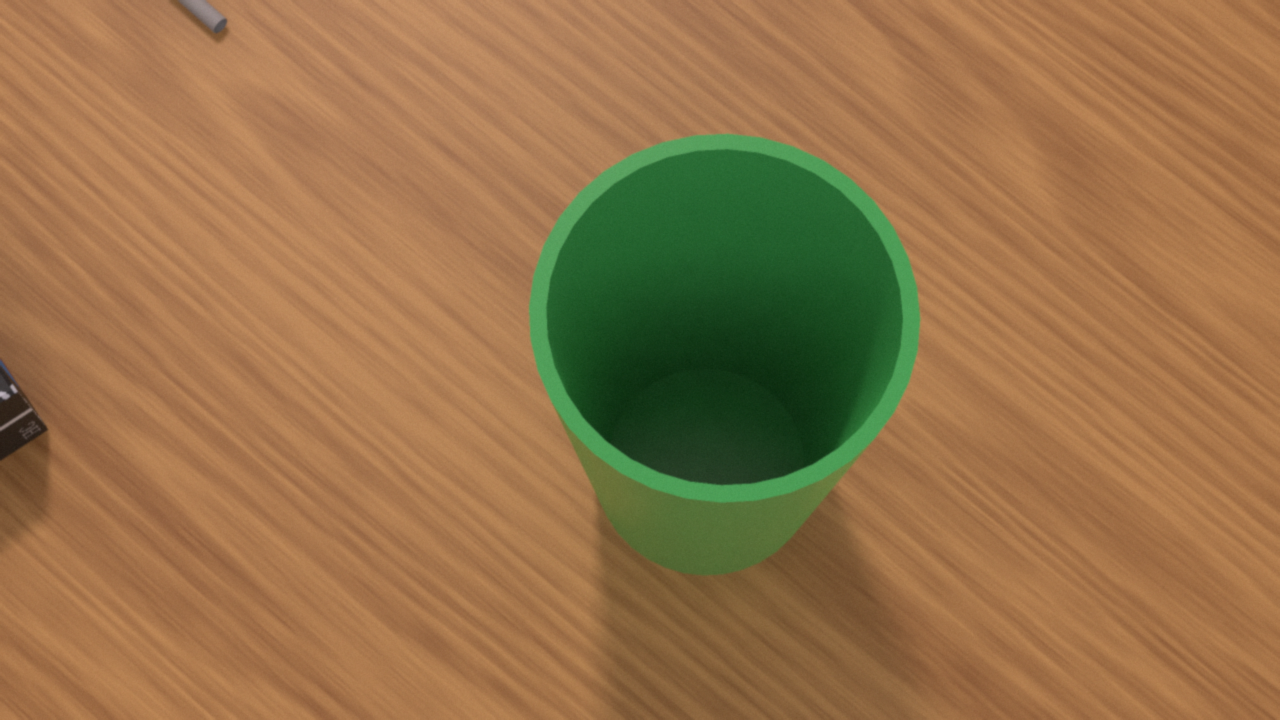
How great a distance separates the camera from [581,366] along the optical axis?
17.31 inches

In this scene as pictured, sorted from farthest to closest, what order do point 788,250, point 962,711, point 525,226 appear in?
1. point 525,226
2. point 962,711
3. point 788,250

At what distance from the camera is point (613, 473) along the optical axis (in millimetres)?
394

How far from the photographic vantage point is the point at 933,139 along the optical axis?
513 mm

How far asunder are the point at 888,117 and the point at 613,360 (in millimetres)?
97

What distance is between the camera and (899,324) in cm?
39.9

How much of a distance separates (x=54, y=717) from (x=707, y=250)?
16.6 centimetres

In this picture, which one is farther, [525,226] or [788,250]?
[525,226]

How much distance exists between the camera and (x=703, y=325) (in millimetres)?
472

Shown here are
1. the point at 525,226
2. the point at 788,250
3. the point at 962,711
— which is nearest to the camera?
the point at 788,250

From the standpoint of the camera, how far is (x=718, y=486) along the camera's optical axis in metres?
0.386

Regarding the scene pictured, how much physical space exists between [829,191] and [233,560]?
0.520 ft

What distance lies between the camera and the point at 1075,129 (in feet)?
1.687

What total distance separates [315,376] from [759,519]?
0.127 m

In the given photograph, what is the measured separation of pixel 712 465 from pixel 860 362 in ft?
0.212

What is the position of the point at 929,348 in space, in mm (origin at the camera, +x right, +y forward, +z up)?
(63, 497, 2)

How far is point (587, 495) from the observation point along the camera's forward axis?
0.486m

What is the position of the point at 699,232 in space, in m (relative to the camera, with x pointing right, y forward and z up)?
(0.011, 0.434, 0.024)

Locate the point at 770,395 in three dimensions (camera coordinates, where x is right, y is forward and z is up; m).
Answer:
(0.028, 0.490, -0.008)

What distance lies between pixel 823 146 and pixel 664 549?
11.0 cm

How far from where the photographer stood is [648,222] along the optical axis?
42.4cm

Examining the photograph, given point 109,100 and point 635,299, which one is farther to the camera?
point 109,100

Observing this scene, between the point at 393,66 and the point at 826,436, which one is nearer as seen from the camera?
the point at 826,436
